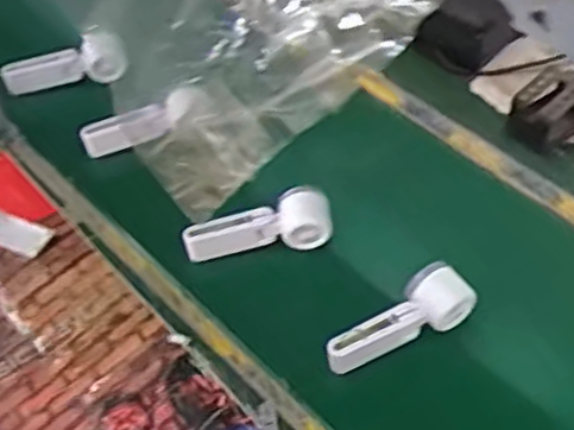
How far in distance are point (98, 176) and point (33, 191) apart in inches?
5.26

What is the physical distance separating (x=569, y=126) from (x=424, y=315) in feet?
1.196

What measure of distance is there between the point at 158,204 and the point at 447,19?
1.537ft

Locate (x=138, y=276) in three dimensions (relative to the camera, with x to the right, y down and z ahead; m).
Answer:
(-0.169, 0.070, 0.899)

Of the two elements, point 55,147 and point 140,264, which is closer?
point 140,264

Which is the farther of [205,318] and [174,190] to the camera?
[205,318]

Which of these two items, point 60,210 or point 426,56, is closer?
point 60,210

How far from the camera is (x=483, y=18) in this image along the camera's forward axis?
3.331ft

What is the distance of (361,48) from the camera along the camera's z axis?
0.954 feet

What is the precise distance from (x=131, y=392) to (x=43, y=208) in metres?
0.279

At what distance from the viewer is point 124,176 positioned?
1.096 metres

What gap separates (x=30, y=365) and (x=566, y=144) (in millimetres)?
698

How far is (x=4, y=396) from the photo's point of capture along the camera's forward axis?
79.6cm

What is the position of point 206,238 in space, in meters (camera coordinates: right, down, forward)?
(-0.092, 0.026, 0.895)

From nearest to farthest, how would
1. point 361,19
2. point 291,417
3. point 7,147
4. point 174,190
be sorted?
point 361,19 → point 174,190 → point 291,417 → point 7,147

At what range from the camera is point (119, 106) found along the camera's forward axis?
1055mm

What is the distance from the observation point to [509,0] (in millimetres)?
306

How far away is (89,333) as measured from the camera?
0.839 metres

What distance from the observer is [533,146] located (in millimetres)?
1005

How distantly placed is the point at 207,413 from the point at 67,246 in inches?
10.81

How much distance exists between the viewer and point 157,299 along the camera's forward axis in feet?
2.907

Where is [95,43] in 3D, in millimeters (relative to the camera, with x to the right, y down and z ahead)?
(-259, -233, 1075)

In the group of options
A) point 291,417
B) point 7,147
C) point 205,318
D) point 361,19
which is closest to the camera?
point 361,19
